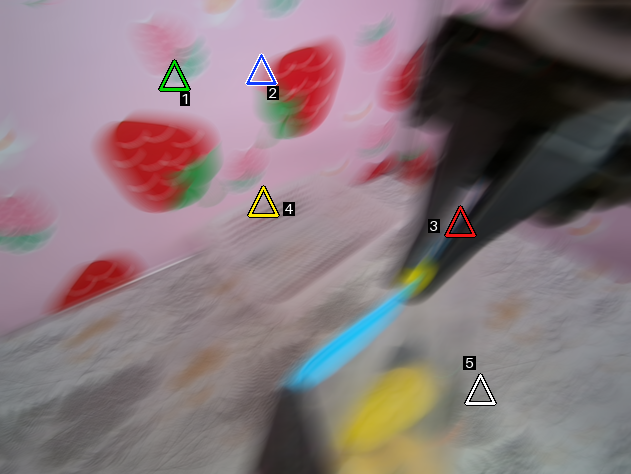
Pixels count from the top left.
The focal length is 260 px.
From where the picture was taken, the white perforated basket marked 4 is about 59.2 cm away.
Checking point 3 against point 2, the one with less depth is point 3.
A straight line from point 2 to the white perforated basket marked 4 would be 24.6 cm long.
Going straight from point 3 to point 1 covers 51.5 cm.
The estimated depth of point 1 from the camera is 45.0 cm.
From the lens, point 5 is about 40.2 cm away.
